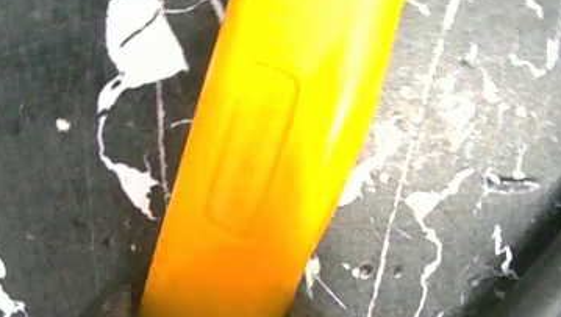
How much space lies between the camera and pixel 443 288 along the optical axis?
0.498ft

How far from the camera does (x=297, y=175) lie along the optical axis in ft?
0.382

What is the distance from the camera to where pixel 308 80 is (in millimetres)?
112

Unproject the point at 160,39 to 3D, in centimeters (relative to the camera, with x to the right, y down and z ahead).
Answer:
(-2.2, -2.2, 12.5)

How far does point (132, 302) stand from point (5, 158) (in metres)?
0.038

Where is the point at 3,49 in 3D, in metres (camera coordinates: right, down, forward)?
(-0.051, -0.020, 0.123)

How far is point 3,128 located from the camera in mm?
128

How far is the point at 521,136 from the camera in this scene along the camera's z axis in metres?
0.140

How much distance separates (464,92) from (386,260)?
3.9 cm

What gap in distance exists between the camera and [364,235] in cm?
14.5

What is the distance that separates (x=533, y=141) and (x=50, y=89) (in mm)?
96

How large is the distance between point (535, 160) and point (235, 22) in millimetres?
70

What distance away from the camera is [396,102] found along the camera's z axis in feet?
0.442

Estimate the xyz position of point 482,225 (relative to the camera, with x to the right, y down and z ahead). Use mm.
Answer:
(42, 15, 147)

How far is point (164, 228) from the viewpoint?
12.6 centimetres

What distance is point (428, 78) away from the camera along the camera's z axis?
0.438 ft

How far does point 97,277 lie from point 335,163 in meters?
0.060
